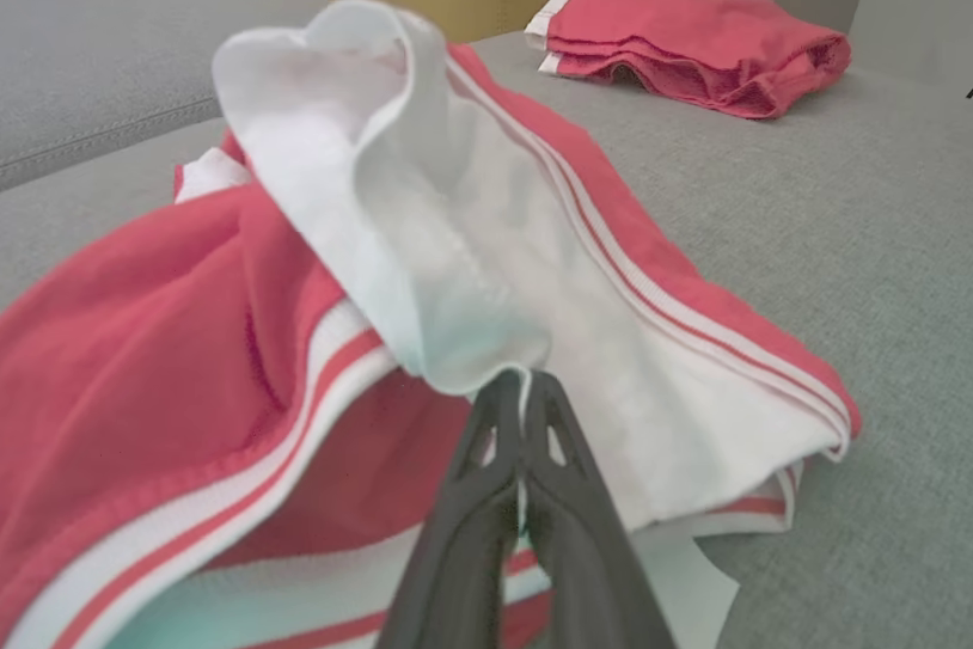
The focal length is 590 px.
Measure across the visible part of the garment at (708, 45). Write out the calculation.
Physical span ~ 18.5 cm
Edges: (543, 8), (840, 75)
Apparent span = sqrt((840 - 543)**2 + (75 - 8)**2) = 304 px
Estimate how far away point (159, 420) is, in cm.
10.0
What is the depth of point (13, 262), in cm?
20.0
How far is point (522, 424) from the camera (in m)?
0.09
